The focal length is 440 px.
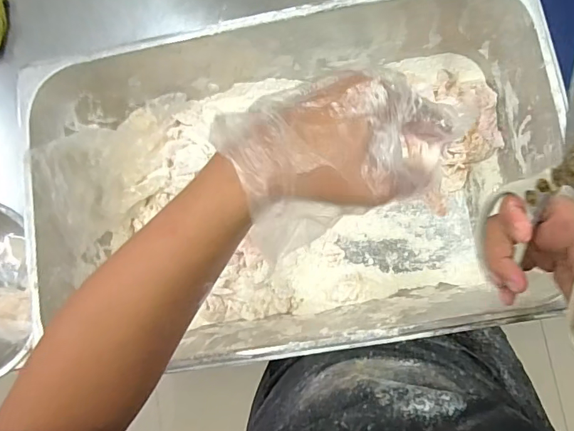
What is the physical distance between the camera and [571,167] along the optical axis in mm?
229

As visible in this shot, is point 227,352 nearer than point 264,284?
Yes

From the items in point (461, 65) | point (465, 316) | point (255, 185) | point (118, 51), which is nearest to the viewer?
point (255, 185)

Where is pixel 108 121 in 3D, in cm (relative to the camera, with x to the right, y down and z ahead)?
(-21.4, -11.6, 55.9)

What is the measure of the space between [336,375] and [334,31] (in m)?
0.336

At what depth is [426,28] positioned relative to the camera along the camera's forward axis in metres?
0.464

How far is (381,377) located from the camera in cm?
35.3

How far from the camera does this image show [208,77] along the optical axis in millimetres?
517

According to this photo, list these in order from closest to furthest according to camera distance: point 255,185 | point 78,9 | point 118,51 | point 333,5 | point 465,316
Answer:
point 255,185 → point 465,316 → point 333,5 → point 118,51 → point 78,9

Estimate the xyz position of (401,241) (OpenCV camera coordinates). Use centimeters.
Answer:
(14.0, 3.1, 52.5)

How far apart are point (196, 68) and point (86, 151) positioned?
0.151m

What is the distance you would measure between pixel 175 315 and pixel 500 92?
41.3 centimetres

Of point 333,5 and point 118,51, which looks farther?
point 118,51

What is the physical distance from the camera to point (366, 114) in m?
0.253

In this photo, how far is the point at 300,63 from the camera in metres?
0.517

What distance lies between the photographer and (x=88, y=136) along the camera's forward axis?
509 millimetres

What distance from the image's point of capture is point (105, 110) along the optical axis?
1.779 feet

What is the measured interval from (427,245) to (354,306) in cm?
11.4

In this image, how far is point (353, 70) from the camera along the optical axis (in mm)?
522

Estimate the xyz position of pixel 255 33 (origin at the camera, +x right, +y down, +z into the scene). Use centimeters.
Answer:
(-2.9, -18.2, 44.0)

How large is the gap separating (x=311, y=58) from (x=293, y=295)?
278mm

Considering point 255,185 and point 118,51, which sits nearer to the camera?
point 255,185

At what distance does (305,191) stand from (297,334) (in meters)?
0.215
